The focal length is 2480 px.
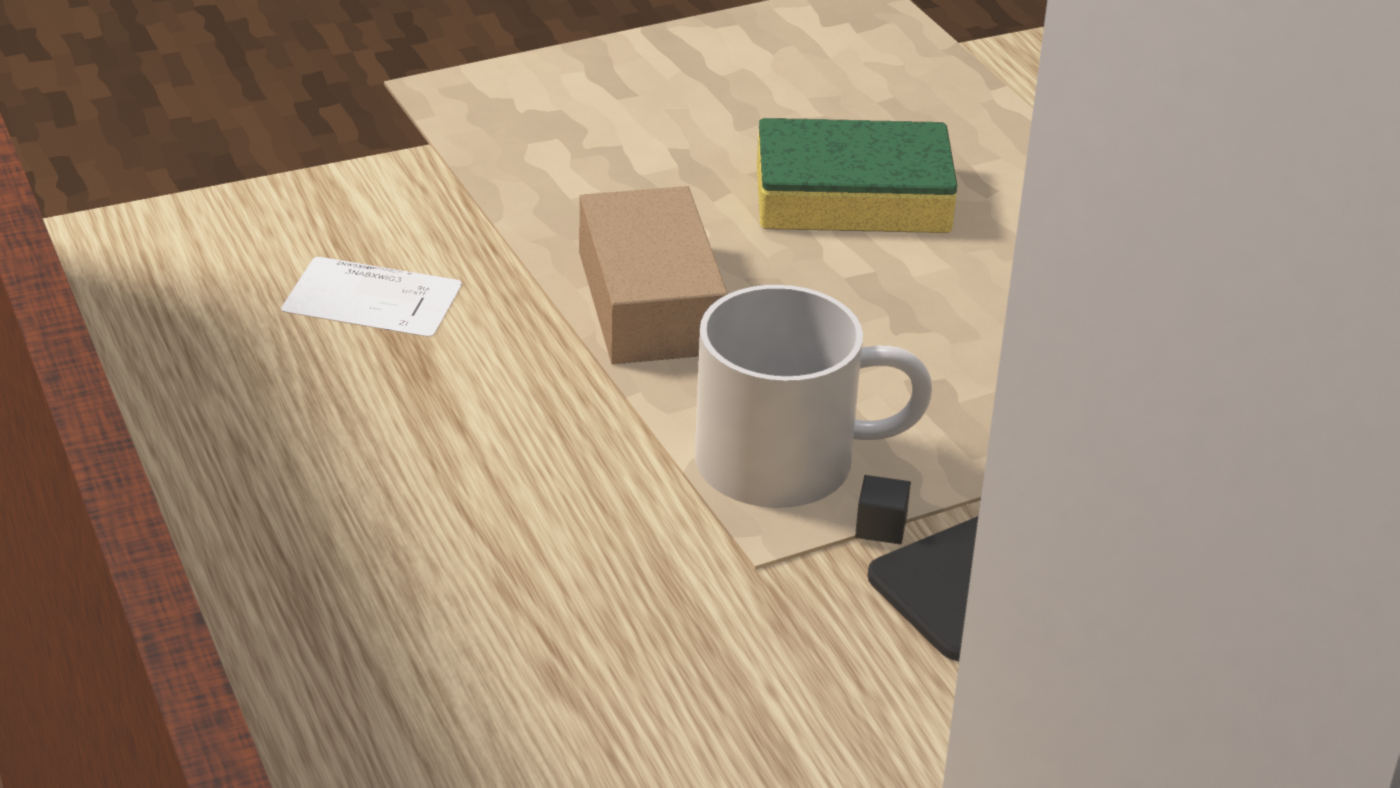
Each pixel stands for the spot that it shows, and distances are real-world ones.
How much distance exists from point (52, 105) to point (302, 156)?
0.298m

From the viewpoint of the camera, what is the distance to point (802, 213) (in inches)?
55.13

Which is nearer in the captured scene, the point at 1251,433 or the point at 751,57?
the point at 1251,433

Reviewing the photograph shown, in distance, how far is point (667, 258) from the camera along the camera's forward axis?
51.63 inches

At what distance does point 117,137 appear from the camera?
2.662 meters

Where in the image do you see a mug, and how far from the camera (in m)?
[788, 416], 1.179 m

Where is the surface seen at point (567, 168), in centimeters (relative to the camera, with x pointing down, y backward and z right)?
(-13.2, -145.3, -7.8)

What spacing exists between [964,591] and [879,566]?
0.138 feet

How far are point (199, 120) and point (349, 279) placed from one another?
140.3 centimetres

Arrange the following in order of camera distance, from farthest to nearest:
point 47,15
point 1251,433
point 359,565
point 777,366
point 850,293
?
point 47,15
point 850,293
point 777,366
point 359,565
point 1251,433

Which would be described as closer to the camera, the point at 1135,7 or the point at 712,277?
the point at 1135,7

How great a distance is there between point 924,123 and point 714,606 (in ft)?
1.326

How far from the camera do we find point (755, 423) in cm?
118.3

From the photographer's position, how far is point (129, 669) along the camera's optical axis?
2.364 ft

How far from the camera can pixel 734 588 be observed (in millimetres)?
1168

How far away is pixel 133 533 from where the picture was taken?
2.379 feet

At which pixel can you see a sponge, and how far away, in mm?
[855, 175], 1397 mm

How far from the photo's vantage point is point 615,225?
133.5cm

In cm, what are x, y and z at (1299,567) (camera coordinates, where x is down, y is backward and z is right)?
(4.9, -70.5, 17.0)
